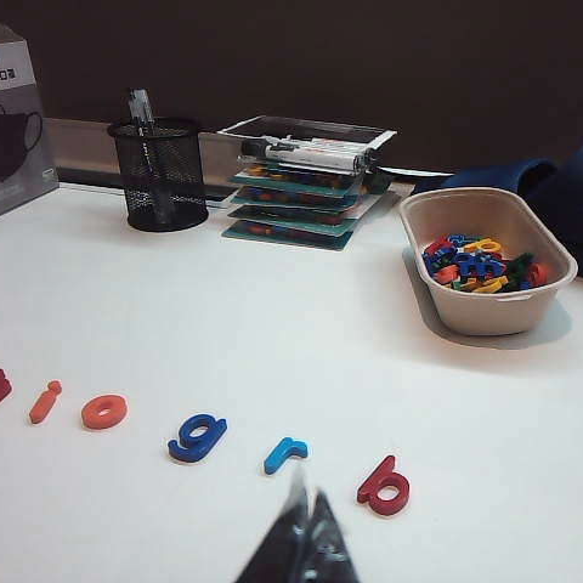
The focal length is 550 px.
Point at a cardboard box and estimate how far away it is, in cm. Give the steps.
Position in the image: (9, 160)
Edge pixels: (11, 30), (11, 208)
Apparent span = 208 − 30 = 178 px
True span ≈ 19.2 cm
Depth = focal length × true span / apparent span = 550 × 19.2 / 178 = 59.3 cm
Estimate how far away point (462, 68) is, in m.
0.637
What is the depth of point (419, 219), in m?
0.529
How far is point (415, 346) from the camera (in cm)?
40.6
